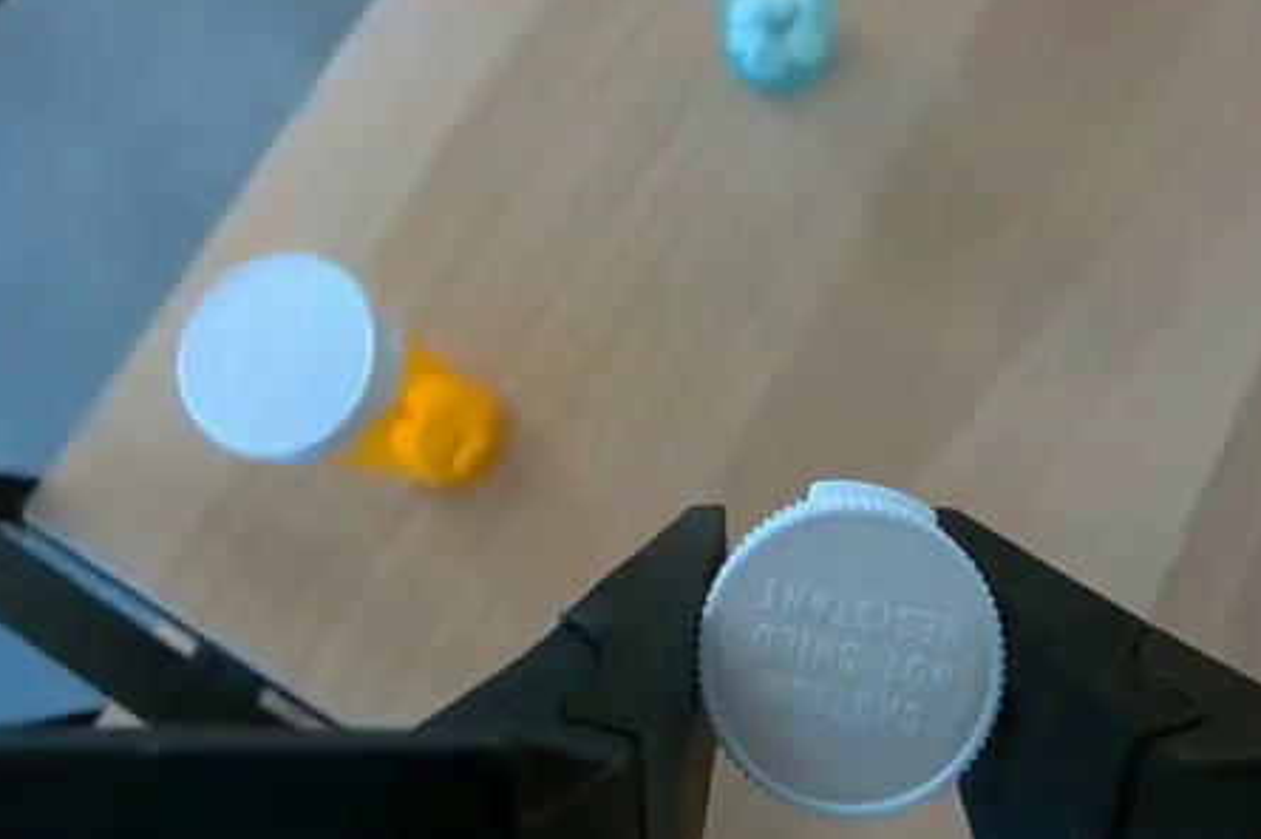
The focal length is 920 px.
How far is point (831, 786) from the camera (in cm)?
7.5
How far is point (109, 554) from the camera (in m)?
0.174
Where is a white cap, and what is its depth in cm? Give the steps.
Pixel: (851, 650)
Opposite edges: (753, 530), (946, 786)
Size in pixels = sqrt((946 - 753)^2 + (786 - 530)^2) = 321 px
Actual size: about 2.6 cm
Distance = focal length * actual size / size in pixels = 920 * 2.6 / 321 = 7.5 cm
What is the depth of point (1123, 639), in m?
0.073
